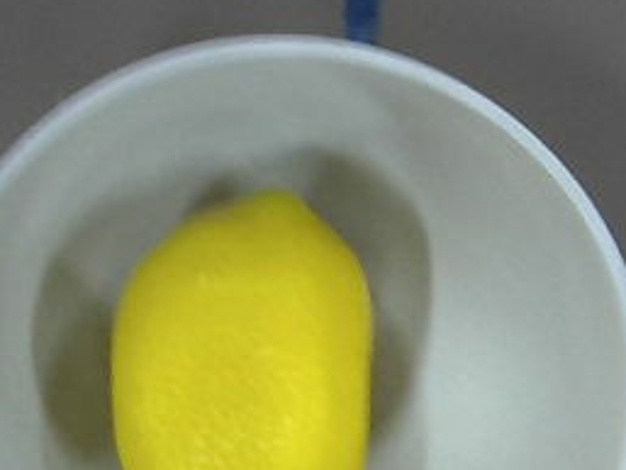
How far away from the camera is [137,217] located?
0.282 meters

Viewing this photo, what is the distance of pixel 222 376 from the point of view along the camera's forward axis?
9.71 inches

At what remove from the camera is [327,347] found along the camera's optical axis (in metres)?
0.255

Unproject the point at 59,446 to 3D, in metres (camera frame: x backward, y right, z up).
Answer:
(-0.277, -0.063, -0.052)

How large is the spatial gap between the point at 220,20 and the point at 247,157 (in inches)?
1.41

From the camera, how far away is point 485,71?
0.946 feet

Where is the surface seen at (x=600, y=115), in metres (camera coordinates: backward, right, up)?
(-0.289, 0.073, 0.030)

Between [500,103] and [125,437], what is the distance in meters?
0.125

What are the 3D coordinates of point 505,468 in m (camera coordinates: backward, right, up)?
(-0.278, 0.047, -0.058)

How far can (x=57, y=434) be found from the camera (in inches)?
10.92

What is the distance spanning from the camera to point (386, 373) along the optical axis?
11.68 inches

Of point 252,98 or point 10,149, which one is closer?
point 252,98

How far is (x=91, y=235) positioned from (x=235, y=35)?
0.062 m

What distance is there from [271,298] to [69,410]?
67 mm

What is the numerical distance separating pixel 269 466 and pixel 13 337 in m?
0.070

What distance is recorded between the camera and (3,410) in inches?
10.35

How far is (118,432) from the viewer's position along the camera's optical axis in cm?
25.9

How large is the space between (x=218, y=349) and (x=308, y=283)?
1.02 inches

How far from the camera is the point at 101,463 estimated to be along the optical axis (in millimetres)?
283
